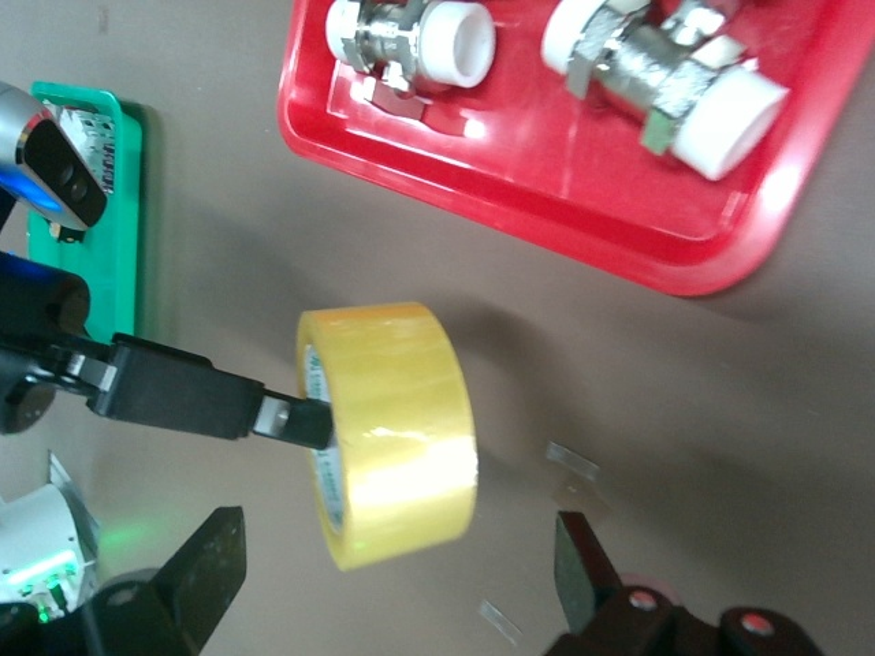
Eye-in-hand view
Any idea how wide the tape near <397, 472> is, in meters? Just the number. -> 0.054
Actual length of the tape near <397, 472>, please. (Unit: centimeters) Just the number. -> 10.4
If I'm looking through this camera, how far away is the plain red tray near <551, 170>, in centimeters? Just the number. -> 29.2
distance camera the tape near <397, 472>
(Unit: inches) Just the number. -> 7.9
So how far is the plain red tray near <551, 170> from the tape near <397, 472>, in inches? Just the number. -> 7.3
